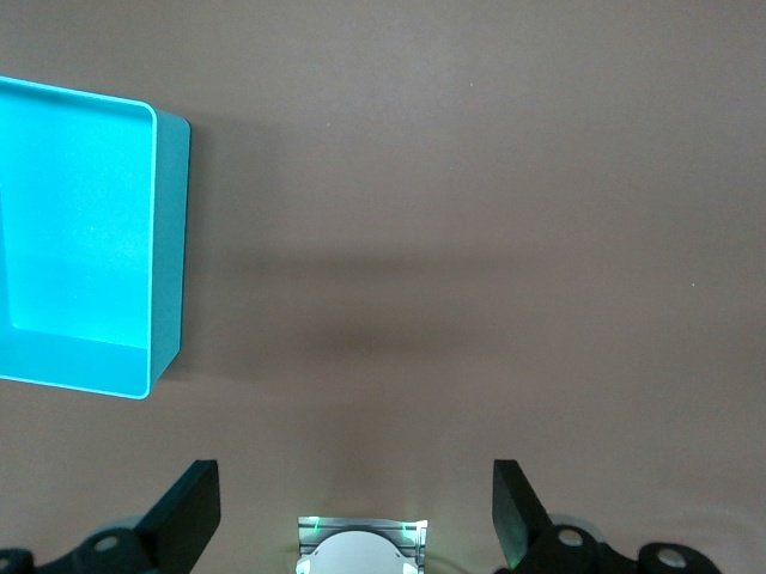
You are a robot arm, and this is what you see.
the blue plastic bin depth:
55 centimetres
